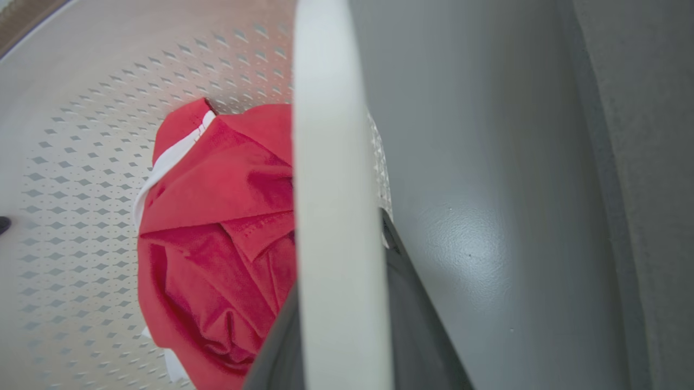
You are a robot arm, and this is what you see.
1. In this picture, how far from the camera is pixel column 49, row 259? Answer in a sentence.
The image puts pixel column 49, row 259 at a depth of 17.8 centimeters.
